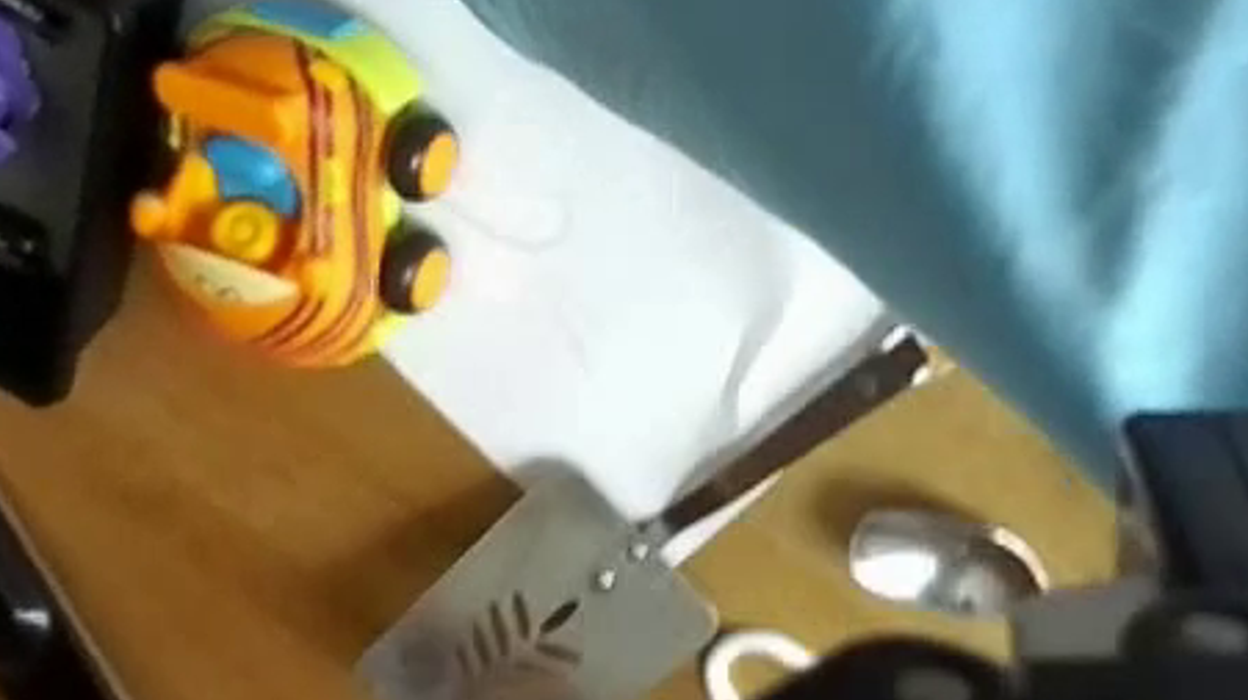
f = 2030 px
Which thirds line would the toy car have to cross the centre of the frame to reach: right or left? Return JSON. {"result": "right"}
Seen through the front of a slide of this image, which side holds the toy car, right or left? Return JSON. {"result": "left"}
